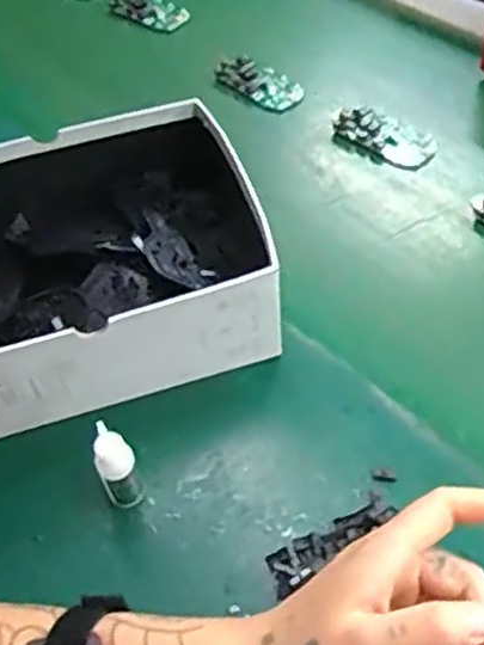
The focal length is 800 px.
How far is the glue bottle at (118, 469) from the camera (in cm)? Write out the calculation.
Edges: (102, 419), (124, 508)
Real size ≈ 5.3 cm
Size in the image = sqrt((124 - 102)^2 + (508 - 419)^2) = 92 px
Distance = focal length * real size / size in the image = 800 * 5.3 / 92 = 46.1 cm
